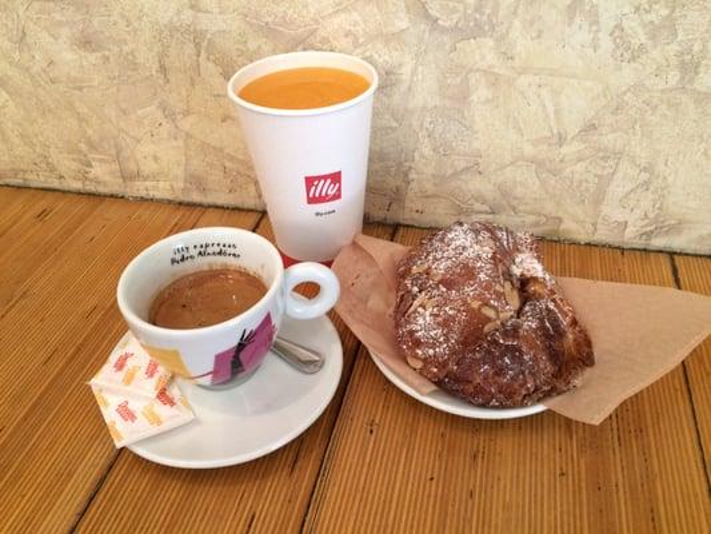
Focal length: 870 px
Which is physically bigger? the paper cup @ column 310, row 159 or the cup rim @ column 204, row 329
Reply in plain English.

The paper cup is bigger.

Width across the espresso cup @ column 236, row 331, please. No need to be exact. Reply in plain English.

Roughly 76 mm.

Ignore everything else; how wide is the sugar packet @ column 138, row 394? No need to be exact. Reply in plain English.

47 mm wide.

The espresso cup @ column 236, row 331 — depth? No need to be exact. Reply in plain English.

Depth: 404 mm.

